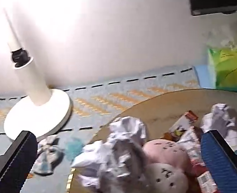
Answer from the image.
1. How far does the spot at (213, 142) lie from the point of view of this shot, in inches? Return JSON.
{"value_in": 3.9}
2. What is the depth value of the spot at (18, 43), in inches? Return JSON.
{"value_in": 15.3}
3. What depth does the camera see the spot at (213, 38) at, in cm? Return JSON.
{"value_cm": 37.7}
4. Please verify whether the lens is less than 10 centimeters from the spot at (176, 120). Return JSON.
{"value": false}
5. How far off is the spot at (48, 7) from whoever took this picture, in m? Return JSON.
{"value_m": 0.404}
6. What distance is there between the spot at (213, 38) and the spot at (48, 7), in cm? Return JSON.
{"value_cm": 33.5}
